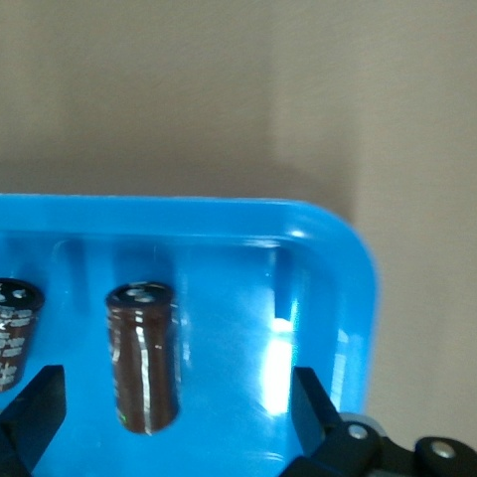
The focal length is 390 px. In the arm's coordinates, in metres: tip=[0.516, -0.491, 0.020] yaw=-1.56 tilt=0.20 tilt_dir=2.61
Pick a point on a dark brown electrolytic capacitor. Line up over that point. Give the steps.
Dark brown electrolytic capacitor: pixel (143, 356)
Spot straight below the gripper: (187, 356)
Gap right in the picture ~ -0.014 m
Gap up in the picture ~ 0.017 m
Picture right, in the arm's axes = (cos(yaw), sin(yaw)) = (cos(-1.56), sin(-1.56)) = (0.011, -1.000)
Picture up, in the arm's axes = (-sin(yaw), cos(yaw)) = (1.000, 0.011)
Move = gap right * picture right + gap up * picture up = -0.014 * (0.011, -1.000) + 0.017 * (1.000, 0.011) = (0.017, 0.014) m
New position = tip + move = (0.516, -0.491) + (0.017, 0.014) = (0.533, -0.477) m
Length of the move = sqrt(0.017**2 + 0.014**2) = 0.022 m
Lined up already (within 0.02 m)? 0.022 >= 0.02, so no
